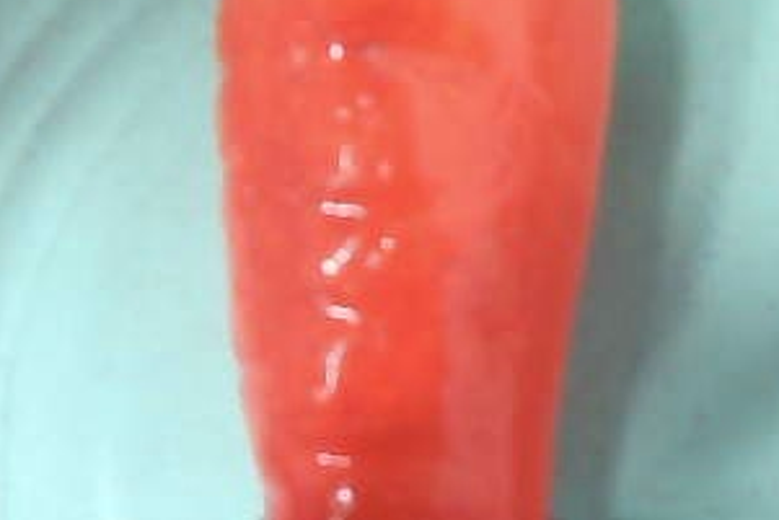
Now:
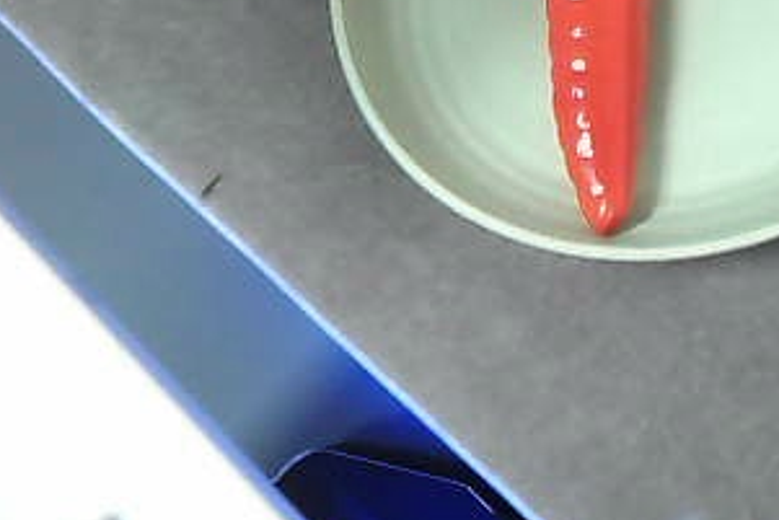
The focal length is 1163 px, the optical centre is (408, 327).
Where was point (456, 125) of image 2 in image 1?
out of view
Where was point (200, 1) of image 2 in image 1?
out of view
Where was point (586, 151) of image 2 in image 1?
out of view
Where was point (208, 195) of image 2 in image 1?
out of view
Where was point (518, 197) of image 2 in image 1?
out of view
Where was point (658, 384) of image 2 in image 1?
out of view
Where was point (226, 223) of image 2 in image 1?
out of view
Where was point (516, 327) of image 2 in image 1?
out of view
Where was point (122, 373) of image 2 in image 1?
out of view
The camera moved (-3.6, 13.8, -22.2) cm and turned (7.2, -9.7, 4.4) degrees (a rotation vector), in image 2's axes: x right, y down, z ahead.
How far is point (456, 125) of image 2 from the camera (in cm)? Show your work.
Match in image 1: out of view, so can't triangulate
Estimated depth ~ 35.3 cm
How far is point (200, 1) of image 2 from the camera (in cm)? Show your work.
Match in image 1: out of view, so can't triangulate
Estimated depth ~ 39.7 cm
